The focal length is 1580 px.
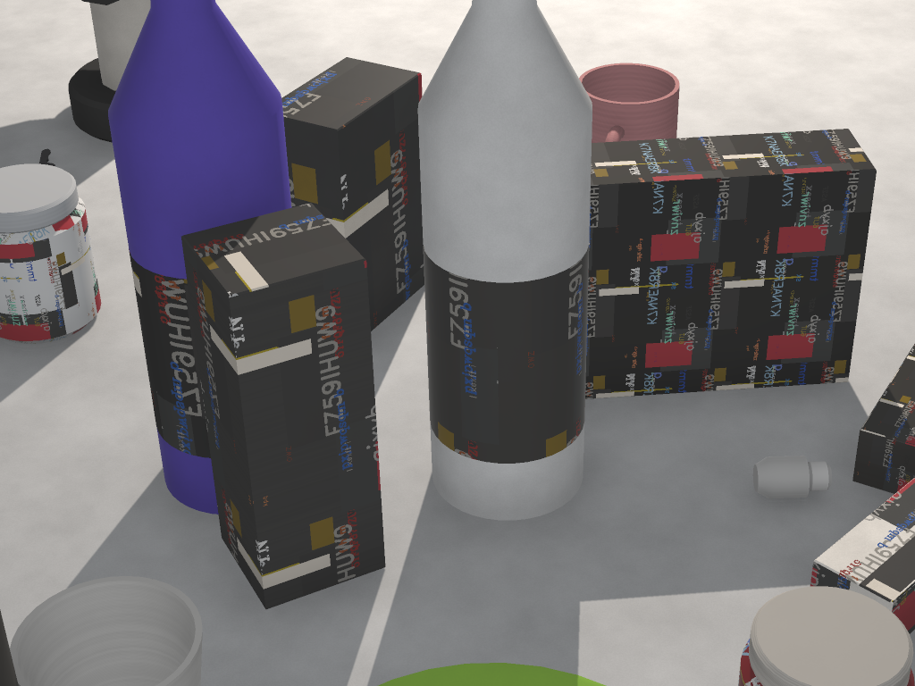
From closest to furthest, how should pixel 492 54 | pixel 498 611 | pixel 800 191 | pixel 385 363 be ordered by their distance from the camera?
pixel 492 54 < pixel 498 611 < pixel 800 191 < pixel 385 363

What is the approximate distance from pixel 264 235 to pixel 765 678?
0.318 meters

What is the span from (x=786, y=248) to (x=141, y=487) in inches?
15.89

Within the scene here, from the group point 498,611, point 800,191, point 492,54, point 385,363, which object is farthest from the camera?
point 385,363

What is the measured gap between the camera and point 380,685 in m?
0.753

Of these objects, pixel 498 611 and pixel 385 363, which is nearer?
pixel 498 611

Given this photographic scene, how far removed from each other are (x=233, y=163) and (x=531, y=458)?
23.0 centimetres

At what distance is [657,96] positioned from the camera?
1144 millimetres

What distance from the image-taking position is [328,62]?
1442 mm

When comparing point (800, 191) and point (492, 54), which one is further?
point (800, 191)

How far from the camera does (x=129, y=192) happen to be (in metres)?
0.803

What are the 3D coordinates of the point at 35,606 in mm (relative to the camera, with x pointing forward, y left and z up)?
(836, 223, -139)

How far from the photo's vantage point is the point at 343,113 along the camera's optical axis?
3.190 ft

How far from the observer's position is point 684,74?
1.400 metres

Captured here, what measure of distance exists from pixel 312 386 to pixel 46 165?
1.226 feet

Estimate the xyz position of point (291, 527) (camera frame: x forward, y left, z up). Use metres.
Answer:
(0.809, 0.085, -0.094)

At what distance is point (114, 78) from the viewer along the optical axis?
130.6 cm

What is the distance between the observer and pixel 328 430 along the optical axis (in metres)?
0.790

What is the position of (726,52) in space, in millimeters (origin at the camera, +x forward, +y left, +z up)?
(1440, -245, 265)

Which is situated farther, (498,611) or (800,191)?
(800,191)

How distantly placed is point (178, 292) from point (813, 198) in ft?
1.213

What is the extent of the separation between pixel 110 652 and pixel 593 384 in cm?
36.7

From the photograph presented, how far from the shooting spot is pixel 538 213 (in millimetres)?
784
